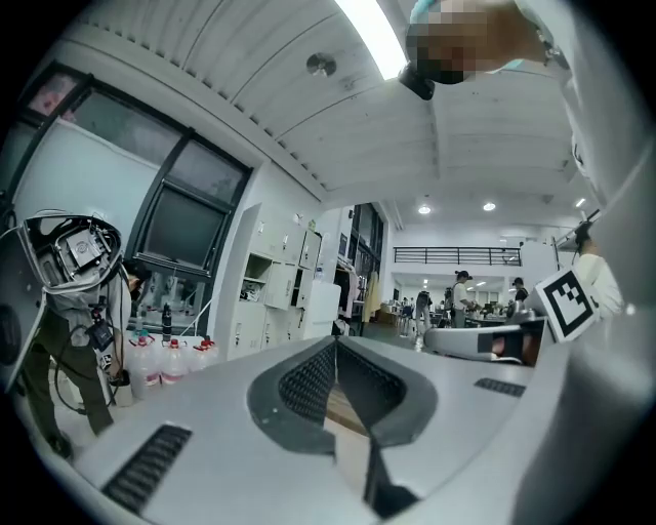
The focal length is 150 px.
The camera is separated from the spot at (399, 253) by 6.227 metres.
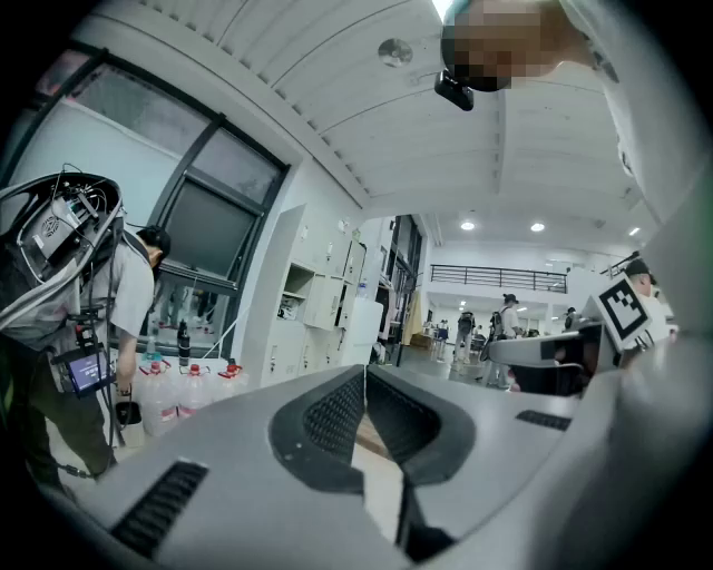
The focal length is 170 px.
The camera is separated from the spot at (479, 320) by 6.082 metres.
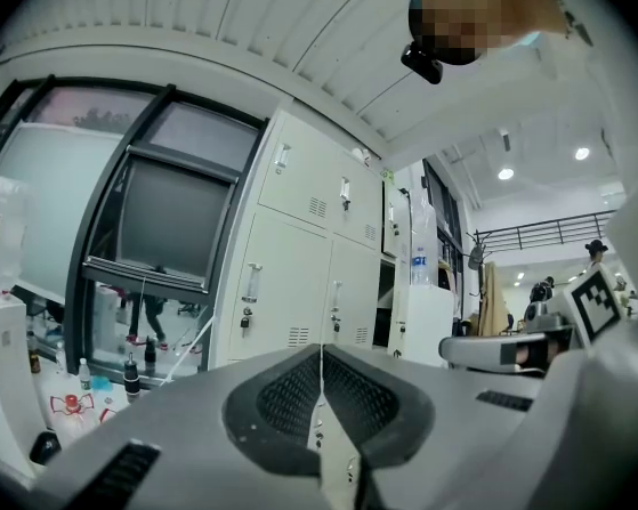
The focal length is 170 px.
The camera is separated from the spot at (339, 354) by 0.096 metres.
